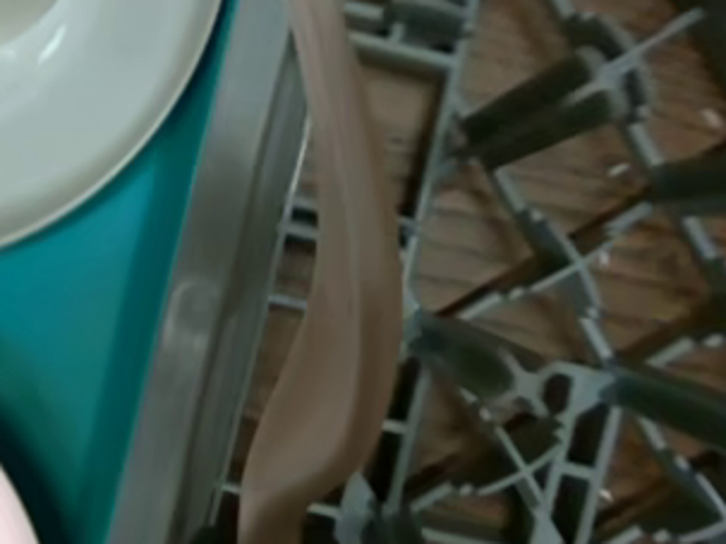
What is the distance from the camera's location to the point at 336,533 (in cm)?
20.4

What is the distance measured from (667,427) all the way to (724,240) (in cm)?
5.2

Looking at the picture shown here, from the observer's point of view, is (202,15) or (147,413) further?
(202,15)

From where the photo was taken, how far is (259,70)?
0.120 m

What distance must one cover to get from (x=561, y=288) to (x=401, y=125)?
0.061 meters

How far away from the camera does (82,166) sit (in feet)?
0.675

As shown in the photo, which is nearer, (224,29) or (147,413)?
(147,413)

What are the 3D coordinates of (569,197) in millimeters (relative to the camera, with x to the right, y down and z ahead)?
(54, -20, 216)

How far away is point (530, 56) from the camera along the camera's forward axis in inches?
8.45

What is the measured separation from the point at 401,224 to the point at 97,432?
0.103 m

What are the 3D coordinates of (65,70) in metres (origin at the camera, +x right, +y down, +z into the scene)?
(-0.083, -0.056, 0.208)

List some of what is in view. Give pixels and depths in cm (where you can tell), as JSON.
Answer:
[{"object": "teal tray", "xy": [56, 315], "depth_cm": 21.1}, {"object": "grey dishwasher rack", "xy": [652, 341], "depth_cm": 21.7}, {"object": "slender tan utensil", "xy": [341, 219]}]

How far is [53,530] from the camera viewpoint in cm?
21.1

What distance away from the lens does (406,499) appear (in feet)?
0.687

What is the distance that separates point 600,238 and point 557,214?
1.3 centimetres

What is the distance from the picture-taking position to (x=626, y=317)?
0.711ft

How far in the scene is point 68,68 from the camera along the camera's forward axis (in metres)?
0.208
